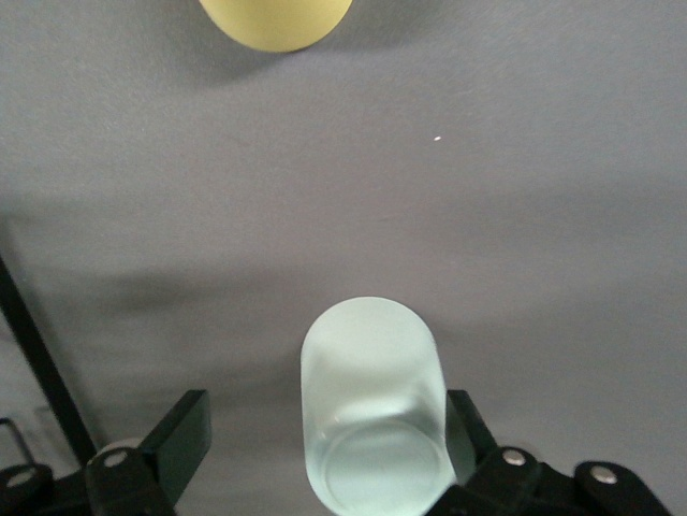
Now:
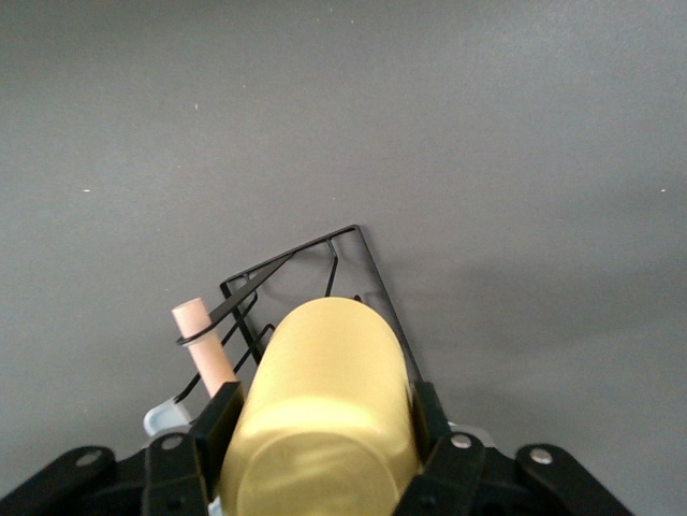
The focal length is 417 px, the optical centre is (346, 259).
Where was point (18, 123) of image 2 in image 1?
out of view
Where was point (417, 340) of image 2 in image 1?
[65, 347]
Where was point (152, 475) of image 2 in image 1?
on the gripper
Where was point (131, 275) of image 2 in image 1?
out of view
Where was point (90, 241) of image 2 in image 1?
out of view
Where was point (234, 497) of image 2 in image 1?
moved
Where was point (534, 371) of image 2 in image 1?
[252, 406]
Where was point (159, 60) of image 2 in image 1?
out of view
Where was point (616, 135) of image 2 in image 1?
[377, 37]
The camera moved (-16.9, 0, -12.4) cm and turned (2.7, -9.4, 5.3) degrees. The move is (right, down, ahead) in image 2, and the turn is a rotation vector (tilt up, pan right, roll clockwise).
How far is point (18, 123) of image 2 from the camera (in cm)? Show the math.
Match in image 1: out of view, so can't triangulate
Estimated depth ≈ 35.9 cm
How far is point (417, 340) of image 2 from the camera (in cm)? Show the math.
Match in image 1: (65, 347)
Lens distortion: small
Corrected for the turn = (65, 347) rotated by (-2.7, 9.4, -5.3) degrees = (162, 380)
Shift in x = 162 − 417 = -255 px
Pixels from centre = 162 − 346 = -184 px
Depth = (focal length × move right − pixels from centre × move ahead) / shift = (417 × (-16.9) − (-184) × (-12.4)) / (-255) = (-7047.3 − 2281.6) / (-255) = -9328.9 / (-255) = 36.6 cm
